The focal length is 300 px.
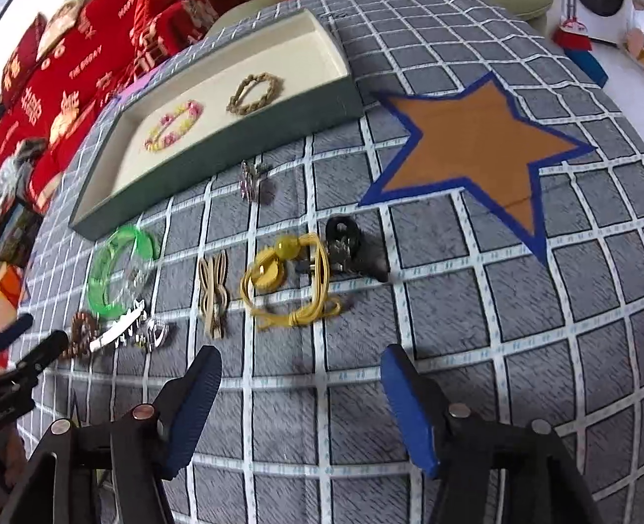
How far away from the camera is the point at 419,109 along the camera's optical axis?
0.178 m

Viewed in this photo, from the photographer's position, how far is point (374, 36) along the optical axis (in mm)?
241

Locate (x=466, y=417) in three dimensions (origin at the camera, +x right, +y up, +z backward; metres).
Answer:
(0.041, -0.042, -0.069)

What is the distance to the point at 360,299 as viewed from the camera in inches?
5.45

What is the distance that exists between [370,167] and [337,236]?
0.189ft

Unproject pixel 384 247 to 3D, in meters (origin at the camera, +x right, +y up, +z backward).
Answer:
(0.030, 0.007, -0.145)

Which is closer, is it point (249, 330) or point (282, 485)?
point (282, 485)

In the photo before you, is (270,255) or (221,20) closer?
(270,255)

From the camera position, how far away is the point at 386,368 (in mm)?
104

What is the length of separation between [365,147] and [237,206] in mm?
90

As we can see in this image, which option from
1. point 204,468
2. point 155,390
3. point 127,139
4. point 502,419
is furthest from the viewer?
point 127,139

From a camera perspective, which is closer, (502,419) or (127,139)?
(502,419)

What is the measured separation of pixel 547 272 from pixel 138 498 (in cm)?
16.7

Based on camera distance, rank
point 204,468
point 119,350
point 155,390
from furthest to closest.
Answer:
point 119,350, point 155,390, point 204,468

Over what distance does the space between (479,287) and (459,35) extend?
254 mm

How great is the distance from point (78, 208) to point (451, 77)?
1.190 feet

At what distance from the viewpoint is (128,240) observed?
22.2cm

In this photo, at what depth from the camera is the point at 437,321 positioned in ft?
0.401

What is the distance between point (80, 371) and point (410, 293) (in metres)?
0.259

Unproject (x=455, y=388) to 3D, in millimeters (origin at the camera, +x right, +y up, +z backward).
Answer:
(55, -51, -108)

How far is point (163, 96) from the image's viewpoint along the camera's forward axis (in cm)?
31.8

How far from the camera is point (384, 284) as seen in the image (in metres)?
0.138

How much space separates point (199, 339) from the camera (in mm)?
158
